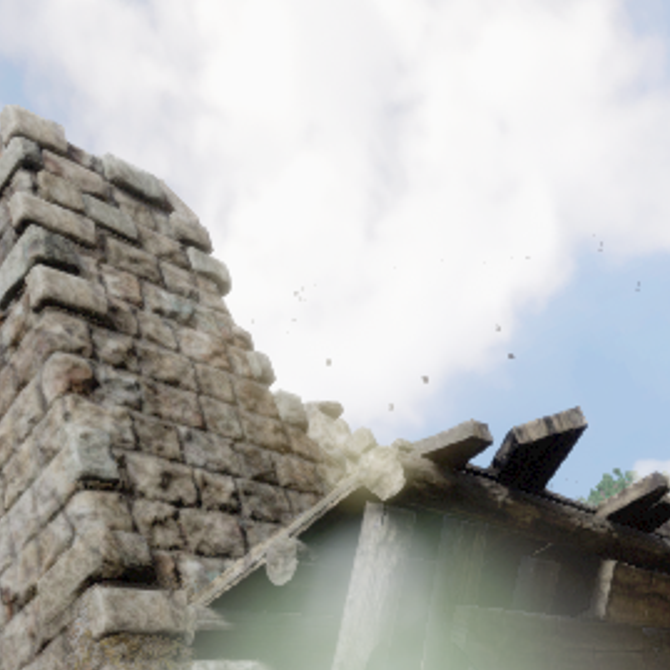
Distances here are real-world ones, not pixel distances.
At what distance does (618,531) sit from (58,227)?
17.1 ft

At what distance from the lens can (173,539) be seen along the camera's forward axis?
18.2ft

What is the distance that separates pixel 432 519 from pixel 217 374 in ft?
9.48

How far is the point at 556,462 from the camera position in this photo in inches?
200

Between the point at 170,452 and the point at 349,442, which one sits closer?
the point at 170,452

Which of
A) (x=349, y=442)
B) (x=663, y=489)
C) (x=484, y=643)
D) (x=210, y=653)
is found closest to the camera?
(x=484, y=643)

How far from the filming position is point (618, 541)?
600 cm

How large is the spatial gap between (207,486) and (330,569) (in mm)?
1723

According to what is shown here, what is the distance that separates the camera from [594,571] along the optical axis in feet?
20.2

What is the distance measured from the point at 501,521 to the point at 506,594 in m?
1.63

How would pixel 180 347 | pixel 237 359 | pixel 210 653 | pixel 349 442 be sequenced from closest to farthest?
pixel 210 653 → pixel 180 347 → pixel 237 359 → pixel 349 442

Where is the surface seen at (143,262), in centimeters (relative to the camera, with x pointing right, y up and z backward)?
(-176, 57, -776)

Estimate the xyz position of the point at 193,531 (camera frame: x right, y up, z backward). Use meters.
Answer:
(-1.05, -1.47, -5.74)

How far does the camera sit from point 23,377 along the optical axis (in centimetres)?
636

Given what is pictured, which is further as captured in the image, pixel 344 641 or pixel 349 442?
pixel 349 442

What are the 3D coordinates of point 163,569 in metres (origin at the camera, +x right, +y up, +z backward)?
(-1.18, -1.62, -5.29)

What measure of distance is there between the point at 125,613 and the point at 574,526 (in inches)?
123

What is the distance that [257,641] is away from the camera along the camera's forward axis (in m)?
5.28

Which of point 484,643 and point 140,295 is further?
point 140,295

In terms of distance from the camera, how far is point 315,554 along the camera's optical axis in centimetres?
475

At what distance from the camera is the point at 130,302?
283 inches

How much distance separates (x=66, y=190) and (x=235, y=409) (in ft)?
7.86

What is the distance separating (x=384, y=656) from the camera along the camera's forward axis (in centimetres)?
420
